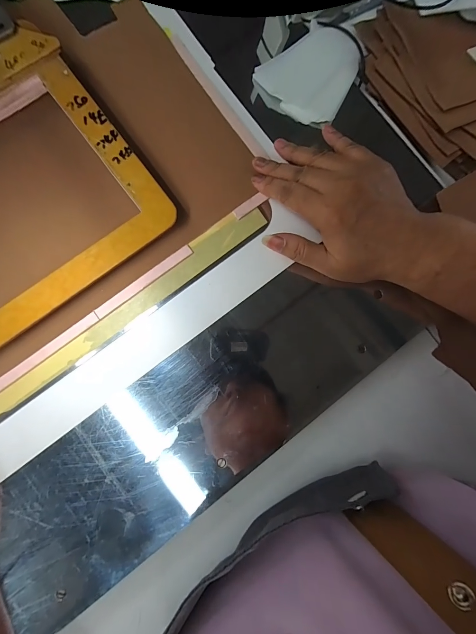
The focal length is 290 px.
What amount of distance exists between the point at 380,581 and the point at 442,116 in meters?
0.372

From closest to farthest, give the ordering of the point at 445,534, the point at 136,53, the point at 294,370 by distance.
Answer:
the point at 445,534
the point at 136,53
the point at 294,370

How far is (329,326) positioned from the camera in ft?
1.657

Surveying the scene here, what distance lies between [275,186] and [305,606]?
29.8 centimetres

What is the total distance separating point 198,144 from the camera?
28.1 centimetres

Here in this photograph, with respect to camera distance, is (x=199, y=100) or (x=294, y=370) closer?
(x=199, y=100)

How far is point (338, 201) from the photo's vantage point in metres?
0.228

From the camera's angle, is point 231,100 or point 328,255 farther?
point 231,100

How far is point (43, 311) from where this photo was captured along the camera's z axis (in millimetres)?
233

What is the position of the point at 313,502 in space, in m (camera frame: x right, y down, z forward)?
(0.057, 0.139, 0.219)

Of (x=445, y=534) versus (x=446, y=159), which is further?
(x=446, y=159)

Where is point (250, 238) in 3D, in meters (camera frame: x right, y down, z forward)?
(0.012, -0.073, 0.272)

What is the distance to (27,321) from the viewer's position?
0.233m

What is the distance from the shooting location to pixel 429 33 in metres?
0.292

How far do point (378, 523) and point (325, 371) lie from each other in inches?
13.34

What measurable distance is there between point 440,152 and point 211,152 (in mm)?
224

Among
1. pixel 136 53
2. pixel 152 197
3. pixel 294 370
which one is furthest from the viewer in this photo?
pixel 294 370

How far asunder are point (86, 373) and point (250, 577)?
0.650ft

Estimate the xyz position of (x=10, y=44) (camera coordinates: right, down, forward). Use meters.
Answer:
(-0.187, -0.224, 0.240)

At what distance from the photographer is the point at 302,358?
0.533m

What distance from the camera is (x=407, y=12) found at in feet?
0.968

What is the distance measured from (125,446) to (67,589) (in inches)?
4.52

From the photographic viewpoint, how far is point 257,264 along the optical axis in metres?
0.269
